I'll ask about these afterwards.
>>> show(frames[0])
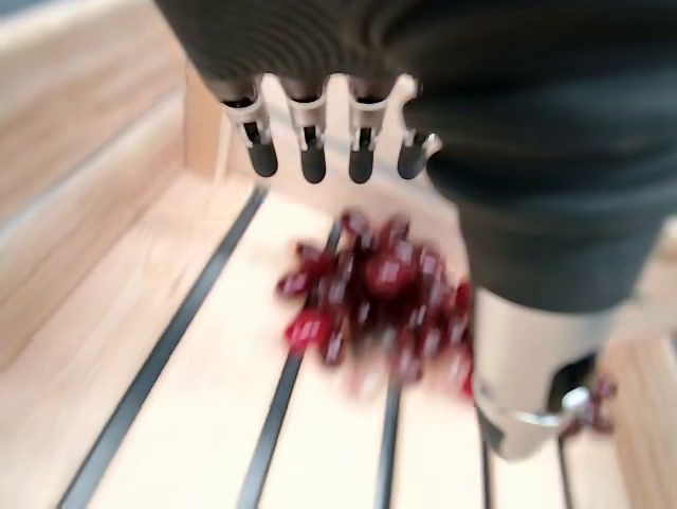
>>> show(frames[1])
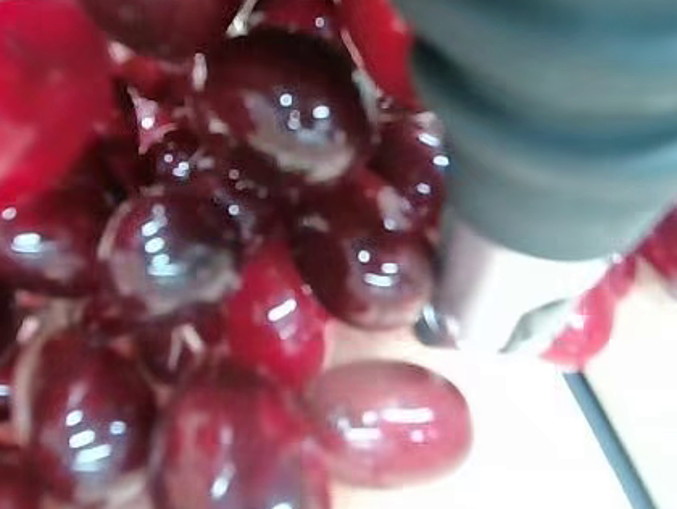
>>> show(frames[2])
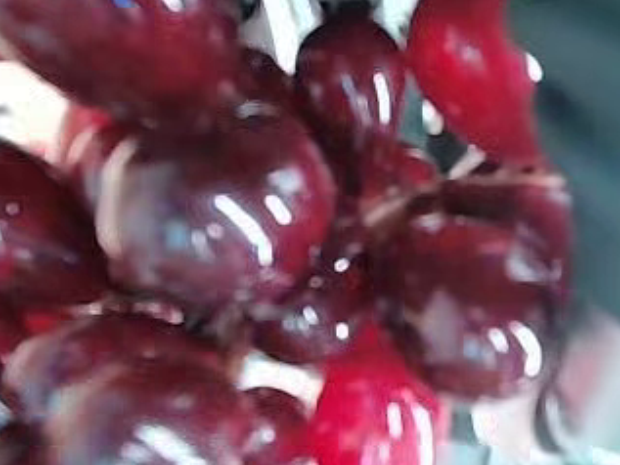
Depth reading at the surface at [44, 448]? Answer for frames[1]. 7.5 centimetres
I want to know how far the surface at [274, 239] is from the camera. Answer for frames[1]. 9.0 centimetres
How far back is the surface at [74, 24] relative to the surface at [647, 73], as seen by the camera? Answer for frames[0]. 8.2 centimetres
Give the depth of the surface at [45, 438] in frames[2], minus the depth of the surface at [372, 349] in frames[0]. -13.2 centimetres
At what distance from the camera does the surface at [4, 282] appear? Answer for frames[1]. 8.2 centimetres
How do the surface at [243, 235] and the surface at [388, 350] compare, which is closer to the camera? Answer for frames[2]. The surface at [243, 235]
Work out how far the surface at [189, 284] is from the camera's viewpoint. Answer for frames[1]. 7.6 centimetres
